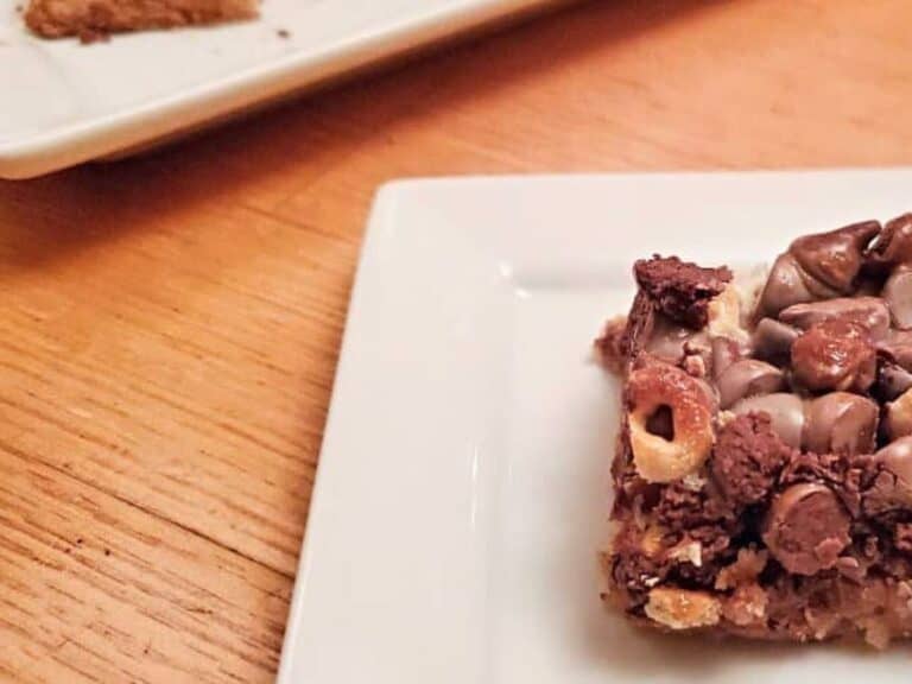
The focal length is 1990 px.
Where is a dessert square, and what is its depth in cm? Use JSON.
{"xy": [868, 451], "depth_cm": 21.3}
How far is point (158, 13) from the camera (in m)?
0.31
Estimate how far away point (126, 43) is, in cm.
30.3
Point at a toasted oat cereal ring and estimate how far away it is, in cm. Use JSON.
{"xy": [679, 429], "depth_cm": 21.1}
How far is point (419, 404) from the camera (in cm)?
24.3
